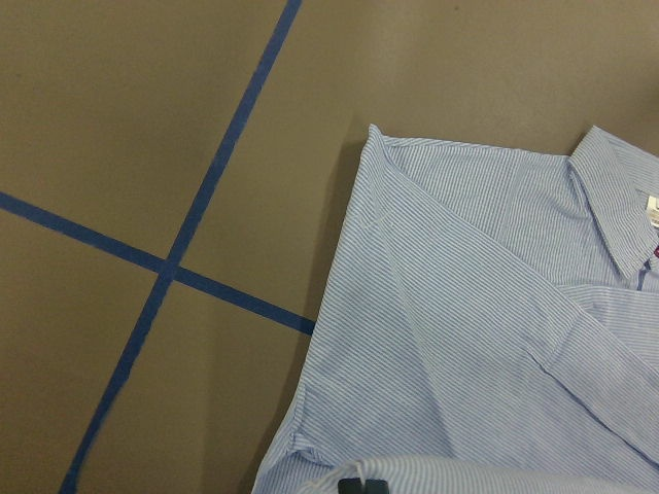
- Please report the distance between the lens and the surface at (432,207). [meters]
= 0.366
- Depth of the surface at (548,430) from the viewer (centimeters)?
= 36.3
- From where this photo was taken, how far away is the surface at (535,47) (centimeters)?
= 40.8
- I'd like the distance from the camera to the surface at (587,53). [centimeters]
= 41.8
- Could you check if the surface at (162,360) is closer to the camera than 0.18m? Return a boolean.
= false
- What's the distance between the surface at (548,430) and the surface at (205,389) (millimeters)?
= 256
